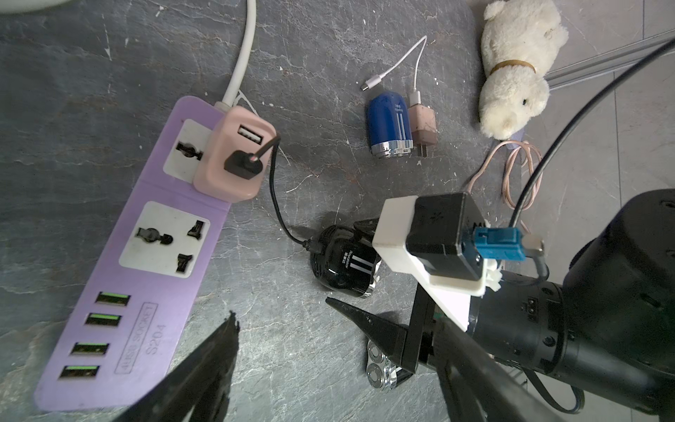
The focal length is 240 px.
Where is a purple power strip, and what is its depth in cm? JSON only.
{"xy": [141, 341], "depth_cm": 12.3}
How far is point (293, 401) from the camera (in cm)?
20.7
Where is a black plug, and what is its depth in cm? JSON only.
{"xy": [242, 163], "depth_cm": 11.0}
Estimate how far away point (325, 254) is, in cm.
20.6
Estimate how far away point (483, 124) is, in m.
0.442
